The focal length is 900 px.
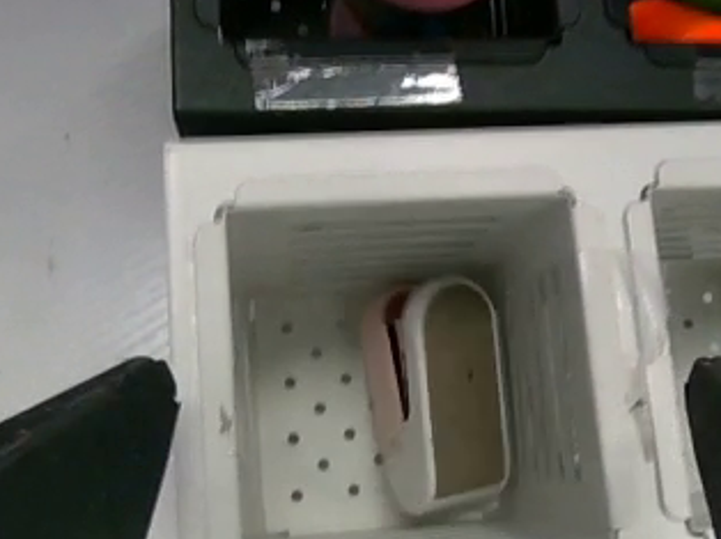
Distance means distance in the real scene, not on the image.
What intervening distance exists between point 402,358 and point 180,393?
3.63 inches

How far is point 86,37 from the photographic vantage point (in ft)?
1.084

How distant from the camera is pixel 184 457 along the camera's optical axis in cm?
17.7

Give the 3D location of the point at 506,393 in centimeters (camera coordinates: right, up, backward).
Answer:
(4.1, -3.5, -24.9)

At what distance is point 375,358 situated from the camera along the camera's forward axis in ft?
0.906

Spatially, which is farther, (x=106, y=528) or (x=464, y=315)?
(x=464, y=315)

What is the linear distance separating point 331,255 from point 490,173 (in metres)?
0.060

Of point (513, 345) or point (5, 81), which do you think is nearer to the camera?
point (513, 345)

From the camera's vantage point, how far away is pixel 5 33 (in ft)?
1.079

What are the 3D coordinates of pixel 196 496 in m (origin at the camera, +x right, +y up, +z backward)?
(-0.031, -0.043, -0.175)

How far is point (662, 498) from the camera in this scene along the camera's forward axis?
179mm

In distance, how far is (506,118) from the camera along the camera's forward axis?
0.654 feet

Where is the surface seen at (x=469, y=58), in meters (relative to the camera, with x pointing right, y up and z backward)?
(0.025, 0.047, -0.199)

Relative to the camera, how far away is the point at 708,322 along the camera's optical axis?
30.1 cm

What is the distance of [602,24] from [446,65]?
0.039m

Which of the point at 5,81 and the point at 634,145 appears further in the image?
the point at 5,81

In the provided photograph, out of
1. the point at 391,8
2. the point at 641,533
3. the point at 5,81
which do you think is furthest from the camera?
the point at 5,81

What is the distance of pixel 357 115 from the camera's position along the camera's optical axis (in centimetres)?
19.5

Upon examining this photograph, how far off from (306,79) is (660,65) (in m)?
0.081

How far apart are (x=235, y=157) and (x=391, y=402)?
0.338 ft

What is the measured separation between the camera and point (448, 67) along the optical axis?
0.199 m

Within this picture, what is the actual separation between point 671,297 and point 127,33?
214mm

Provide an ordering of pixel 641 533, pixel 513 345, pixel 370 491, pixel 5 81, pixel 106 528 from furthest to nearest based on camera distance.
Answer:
pixel 5 81 → pixel 370 491 → pixel 513 345 → pixel 641 533 → pixel 106 528
